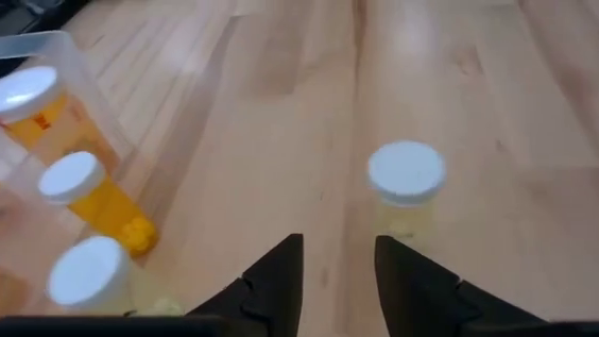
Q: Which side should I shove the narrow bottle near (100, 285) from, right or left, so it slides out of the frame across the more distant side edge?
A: left
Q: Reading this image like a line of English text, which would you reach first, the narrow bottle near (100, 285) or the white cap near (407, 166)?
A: the narrow bottle
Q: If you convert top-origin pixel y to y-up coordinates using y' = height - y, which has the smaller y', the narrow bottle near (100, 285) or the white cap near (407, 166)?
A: the narrow bottle
